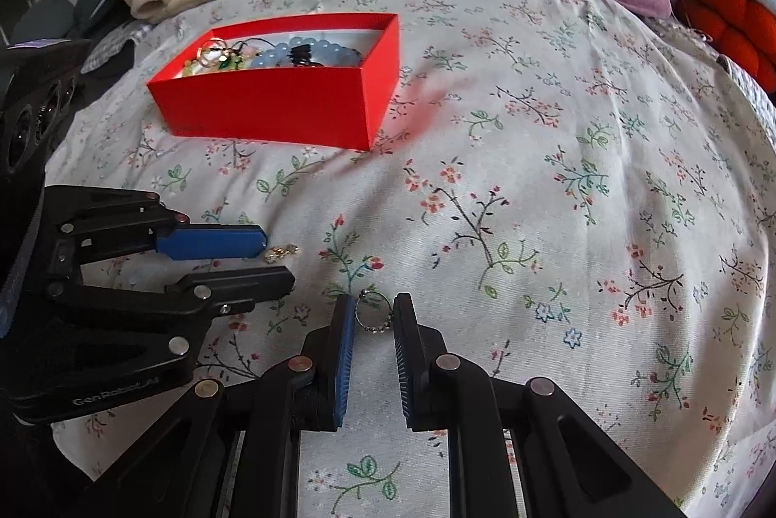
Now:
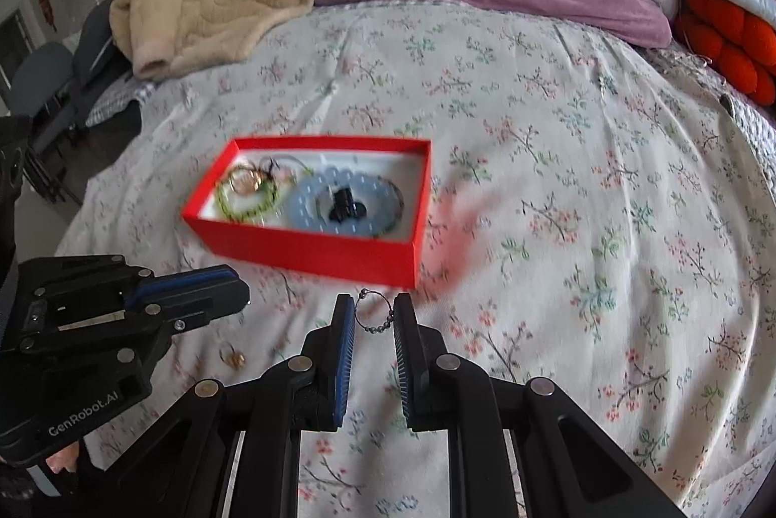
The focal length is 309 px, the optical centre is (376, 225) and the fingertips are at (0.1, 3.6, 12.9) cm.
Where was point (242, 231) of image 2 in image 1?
[197, 86]
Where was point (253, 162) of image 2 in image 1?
[225, 44]
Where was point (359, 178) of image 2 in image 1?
[322, 44]
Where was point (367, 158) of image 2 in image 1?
[334, 34]
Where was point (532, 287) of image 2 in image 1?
[506, 154]
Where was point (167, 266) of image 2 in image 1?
[127, 151]
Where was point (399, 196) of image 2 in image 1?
[359, 57]
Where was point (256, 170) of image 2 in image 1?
[226, 49]
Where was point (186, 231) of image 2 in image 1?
[151, 118]
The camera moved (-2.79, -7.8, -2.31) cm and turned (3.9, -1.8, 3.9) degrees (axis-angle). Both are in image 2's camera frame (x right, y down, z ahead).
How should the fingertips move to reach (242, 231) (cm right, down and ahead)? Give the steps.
Same point in image 1: (197, 86)
Lens distortion: too large to triangulate
Depth ≈ 20.0 cm
Right of the camera ≈ -9.3 cm
Down from the camera ≈ 0.4 cm
From the fingertips = (right, down, depth) − fingertips = (-9.3, 0.4, 20.0) − (0.1, 3.6, 12.9) = (-9.4, -3.2, 7.1) cm
If I closed now, would that point be between the fingertips? no
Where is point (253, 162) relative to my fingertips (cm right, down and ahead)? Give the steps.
Same point in image 1: (225, 44)
Lens distortion: too large to triangulate
Depth ≈ 25.7 cm
Right of the camera ≈ -11.0 cm
Down from the camera ≈ -5.6 cm
From the fingertips = (right, down, depth) − fingertips = (-11.0, -5.6, 25.7) − (0.1, 3.6, 12.9) = (-11.1, -9.2, 12.8) cm
If I closed now, would that point be between the fingertips? no
